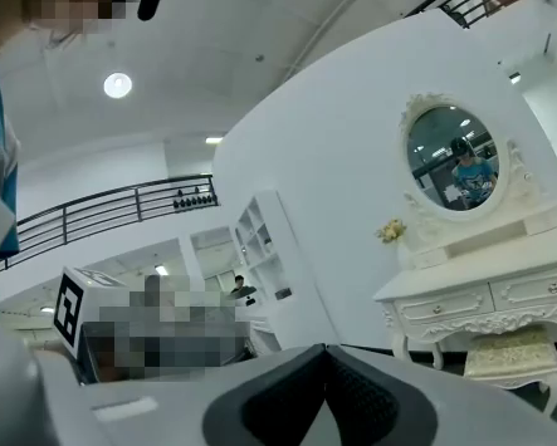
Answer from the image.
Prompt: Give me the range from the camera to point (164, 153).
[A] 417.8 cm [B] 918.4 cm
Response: [A] 417.8 cm

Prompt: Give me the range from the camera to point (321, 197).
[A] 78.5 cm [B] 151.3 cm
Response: [B] 151.3 cm

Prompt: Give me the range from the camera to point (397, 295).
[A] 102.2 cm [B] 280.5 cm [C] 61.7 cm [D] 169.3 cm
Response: [C] 61.7 cm

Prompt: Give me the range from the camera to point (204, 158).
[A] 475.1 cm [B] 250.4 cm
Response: [A] 475.1 cm

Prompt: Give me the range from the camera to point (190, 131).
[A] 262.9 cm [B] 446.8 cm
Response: [B] 446.8 cm

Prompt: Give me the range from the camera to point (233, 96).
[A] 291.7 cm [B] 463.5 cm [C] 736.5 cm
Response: [B] 463.5 cm

